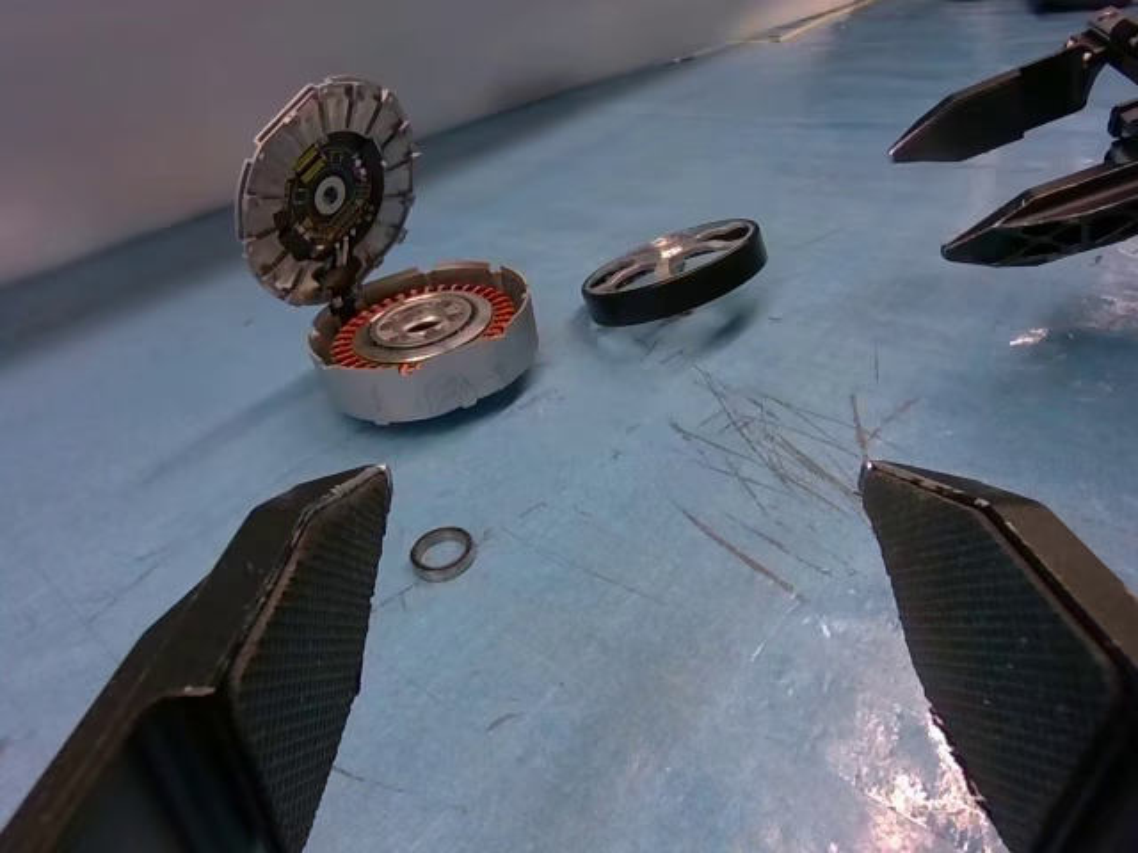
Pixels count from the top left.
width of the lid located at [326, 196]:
9.1 centimetres
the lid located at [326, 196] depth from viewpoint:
29.0 centimetres
